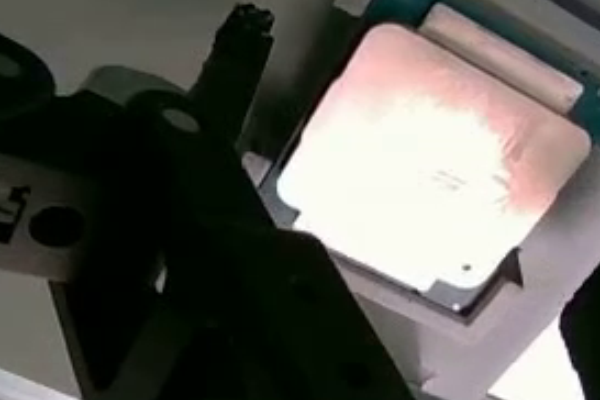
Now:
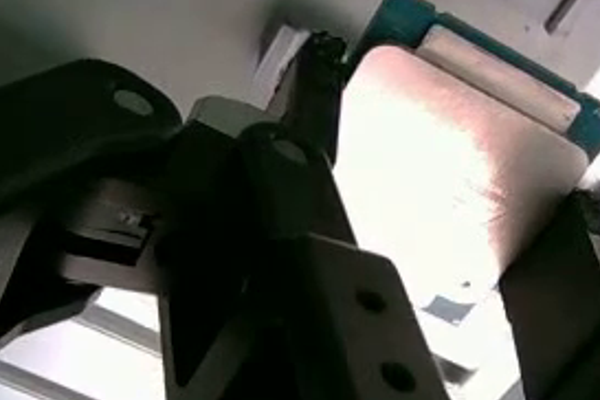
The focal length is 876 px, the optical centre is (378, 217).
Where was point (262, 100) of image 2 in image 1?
hidden
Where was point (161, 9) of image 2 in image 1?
hidden
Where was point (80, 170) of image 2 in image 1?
on the gripper
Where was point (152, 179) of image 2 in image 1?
on the gripper
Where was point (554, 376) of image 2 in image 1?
on the gripper
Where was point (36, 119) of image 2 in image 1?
on the gripper
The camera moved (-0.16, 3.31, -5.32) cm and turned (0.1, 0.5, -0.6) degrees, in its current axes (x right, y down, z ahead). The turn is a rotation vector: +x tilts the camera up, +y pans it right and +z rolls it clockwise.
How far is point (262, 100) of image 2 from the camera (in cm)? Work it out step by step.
Match in image 1: hidden, so can't triangulate
Estimated depth ~ 22.7 cm
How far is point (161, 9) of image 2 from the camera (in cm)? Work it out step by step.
Match in image 1: hidden, so can't triangulate
Estimated depth ~ 21.4 cm
